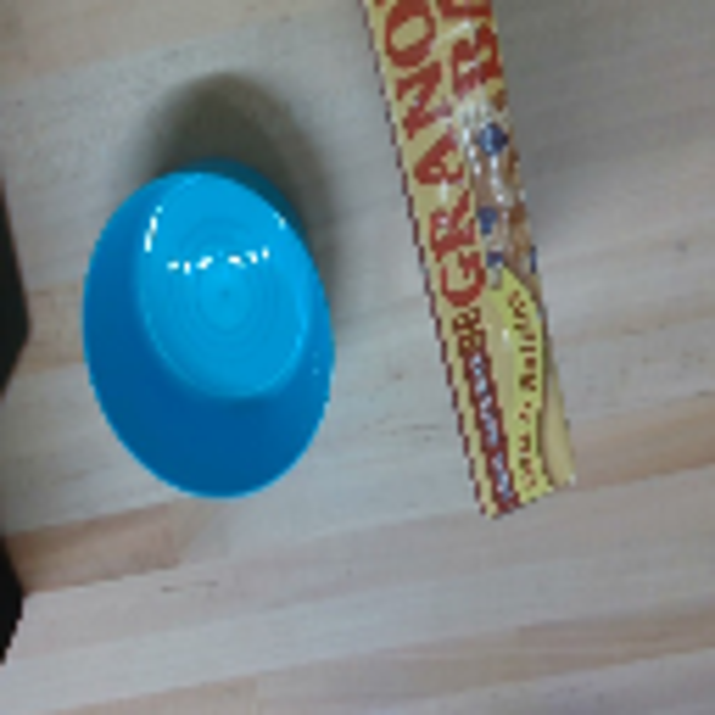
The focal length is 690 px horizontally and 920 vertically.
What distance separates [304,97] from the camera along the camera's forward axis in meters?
0.32

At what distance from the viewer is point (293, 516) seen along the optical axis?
1.255 ft

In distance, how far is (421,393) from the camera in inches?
14.15

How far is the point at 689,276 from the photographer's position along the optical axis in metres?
0.34

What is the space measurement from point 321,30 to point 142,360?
0.481 feet

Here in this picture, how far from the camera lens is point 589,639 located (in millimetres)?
411

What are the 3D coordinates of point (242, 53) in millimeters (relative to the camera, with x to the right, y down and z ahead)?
(-52, -102, 313)

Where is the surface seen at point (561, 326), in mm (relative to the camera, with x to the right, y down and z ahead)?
(103, -11, 351)

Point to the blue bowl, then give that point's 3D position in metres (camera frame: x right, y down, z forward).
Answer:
(209, 332), at (-0.075, -0.009, 0.346)

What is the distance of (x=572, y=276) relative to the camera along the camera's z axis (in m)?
0.34

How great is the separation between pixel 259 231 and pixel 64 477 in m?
0.16

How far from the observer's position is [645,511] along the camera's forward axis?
382mm

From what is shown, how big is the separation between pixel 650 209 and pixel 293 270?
0.17 meters

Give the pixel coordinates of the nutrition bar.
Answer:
[472,259]

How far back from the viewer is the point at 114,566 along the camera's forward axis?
39.7 centimetres

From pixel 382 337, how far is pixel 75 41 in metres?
0.17
